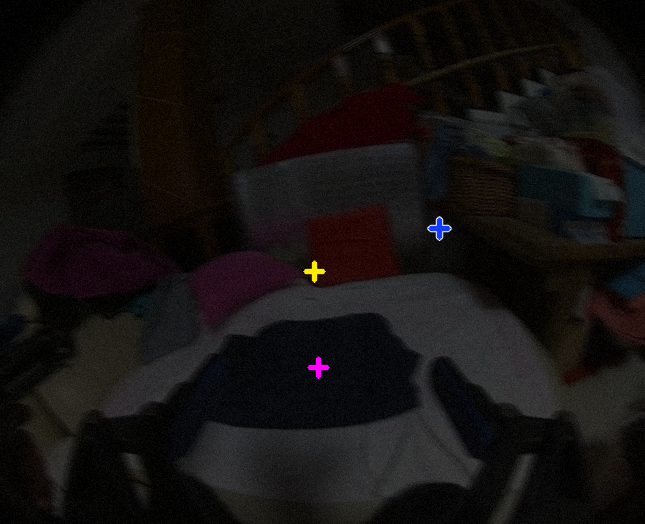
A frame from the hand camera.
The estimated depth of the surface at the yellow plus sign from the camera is 1.113 m.
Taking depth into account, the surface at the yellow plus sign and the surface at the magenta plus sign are 0.657 m apart.
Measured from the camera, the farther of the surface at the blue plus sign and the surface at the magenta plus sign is the surface at the blue plus sign.
